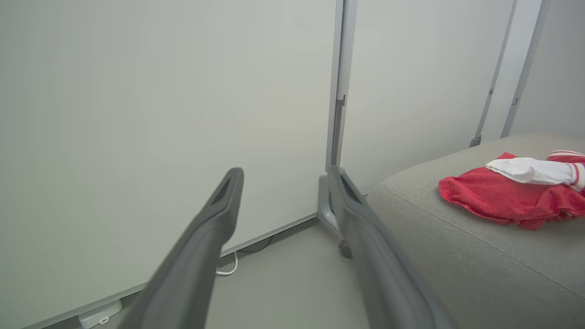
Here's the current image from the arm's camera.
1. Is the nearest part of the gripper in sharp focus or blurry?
Somewhat blurry
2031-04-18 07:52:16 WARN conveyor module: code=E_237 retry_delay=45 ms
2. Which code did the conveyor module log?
The conveyor module logged the code E_237.
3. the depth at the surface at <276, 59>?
571 millimetres.
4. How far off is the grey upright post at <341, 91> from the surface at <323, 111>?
93 millimetres.
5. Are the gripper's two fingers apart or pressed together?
The two fingers are apart, with a gap between them.
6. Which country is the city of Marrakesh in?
Morocco
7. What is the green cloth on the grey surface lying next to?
The cloth on the grey surface is red rather than green, and it lies with some white fabric.
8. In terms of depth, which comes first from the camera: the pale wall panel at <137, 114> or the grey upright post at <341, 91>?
The pale wall panel.
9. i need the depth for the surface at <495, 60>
1154 millimetres.
